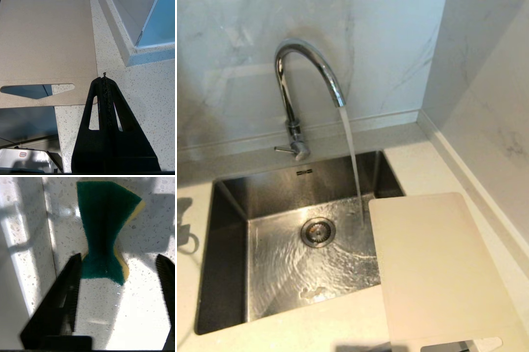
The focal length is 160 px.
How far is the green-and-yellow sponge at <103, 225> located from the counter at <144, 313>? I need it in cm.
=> 12.7cm
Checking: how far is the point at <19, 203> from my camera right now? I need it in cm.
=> 12.2cm
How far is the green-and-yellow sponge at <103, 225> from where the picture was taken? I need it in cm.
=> 12.6cm
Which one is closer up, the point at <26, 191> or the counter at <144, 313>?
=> The point at <26, 191>
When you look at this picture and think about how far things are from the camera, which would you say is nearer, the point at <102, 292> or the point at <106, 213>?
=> The point at <106, 213>
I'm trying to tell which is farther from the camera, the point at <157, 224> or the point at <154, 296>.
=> The point at <154, 296>
